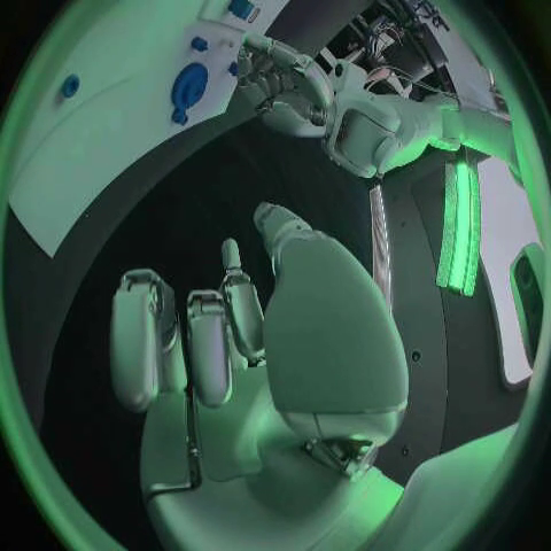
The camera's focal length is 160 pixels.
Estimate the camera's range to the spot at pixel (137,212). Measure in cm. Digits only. 23.6
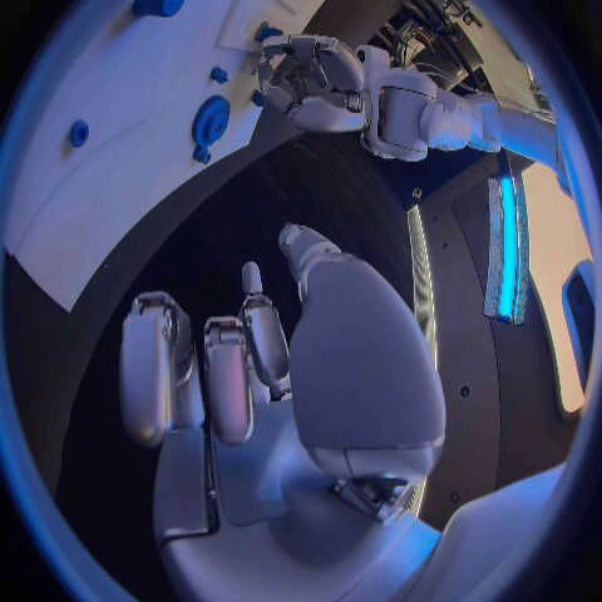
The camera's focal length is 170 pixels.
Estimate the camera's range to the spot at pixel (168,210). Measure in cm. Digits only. 21.4
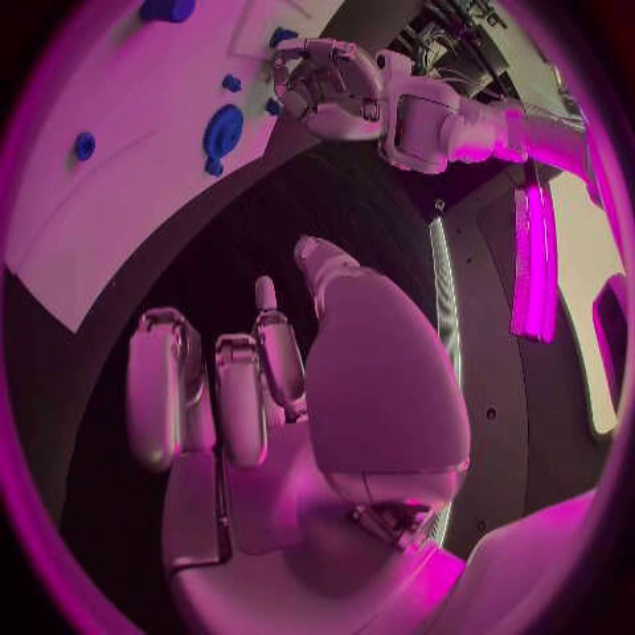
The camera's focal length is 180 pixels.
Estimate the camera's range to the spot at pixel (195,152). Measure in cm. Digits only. 14.8
